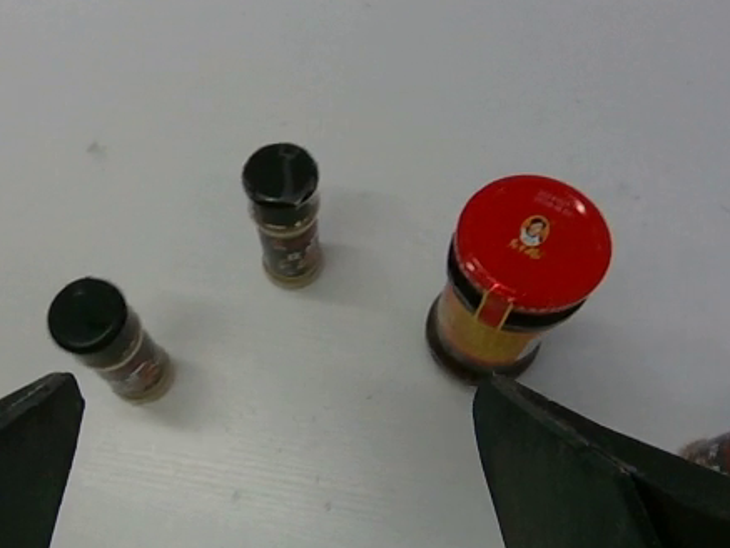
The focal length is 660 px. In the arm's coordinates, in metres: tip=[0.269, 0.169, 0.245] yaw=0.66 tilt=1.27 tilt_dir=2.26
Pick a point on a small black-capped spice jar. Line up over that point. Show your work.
Small black-capped spice jar: at (96, 324)
Where the gripper would land: (320, 507)
Gap right in the image ≈ -0.102 m
Gap up in the image ≈ 0.074 m
Image right, in the arm's axes = (cos(yaw), sin(yaw)) = (cos(0.66), sin(0.66)) = (0.790, 0.613)
Image up, in the arm's axes = (-sin(yaw), cos(yaw)) = (-0.613, 0.790)
Move = gap right · image right + gap up · image up = -0.102 · (0.790, 0.613) + 0.074 · (-0.613, 0.790) = (-0.126, -0.004) m
Target = tip + move = (0.269, 0.169) + (-0.126, -0.004) = (0.143, 0.165) m
Length of the move = √((-0.126)² + (-0.004)²) = 0.126 m
Already lined up (within 0.02 m)? 0.126 ≥ 0.02, so no
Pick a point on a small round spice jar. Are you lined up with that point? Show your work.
Small round spice jar: at (530, 253)
Where the gripper would land: (320, 507)
Gap right in the image ≈ 0.097 m
Gap up in the image ≈ 0.088 m
Image right, in the arm's axes = (cos(yaw), sin(yaw)) = (cos(0.66), sin(0.66)) = (0.790, 0.613)
Image up, in the arm's axes = (-sin(yaw), cos(yaw)) = (-0.613, 0.790)
Move = gap right · image right + gap up · image up = 0.097 · (0.790, 0.613) + 0.088 · (-0.613, 0.790) = (0.023, 0.129) m
Target = tip + move = (0.269, 0.169) + (0.023, 0.129) = (0.292, 0.298) m
Length of the move = √(0.023² + 0.129²) = 0.131 m
Lined up (within 0.02 m)? 0.131 ≥ 0.02, so no
